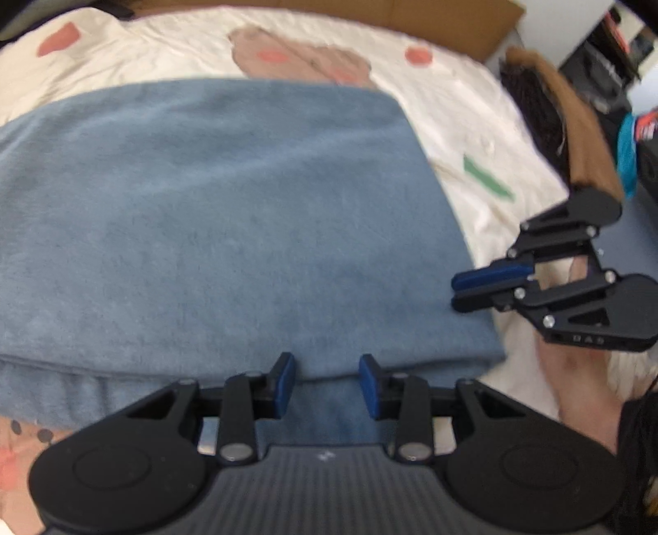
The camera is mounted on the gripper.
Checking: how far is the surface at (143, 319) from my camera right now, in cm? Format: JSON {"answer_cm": 13.9}
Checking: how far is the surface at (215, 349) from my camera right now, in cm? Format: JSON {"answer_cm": 14.5}
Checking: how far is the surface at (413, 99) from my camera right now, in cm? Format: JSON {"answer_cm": 31.1}
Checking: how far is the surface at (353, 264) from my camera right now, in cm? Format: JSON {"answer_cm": 18.4}
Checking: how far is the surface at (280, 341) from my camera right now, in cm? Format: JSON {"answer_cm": 15.7}
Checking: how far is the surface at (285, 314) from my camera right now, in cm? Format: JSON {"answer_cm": 16.4}
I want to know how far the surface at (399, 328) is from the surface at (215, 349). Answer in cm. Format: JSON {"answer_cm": 10.5}
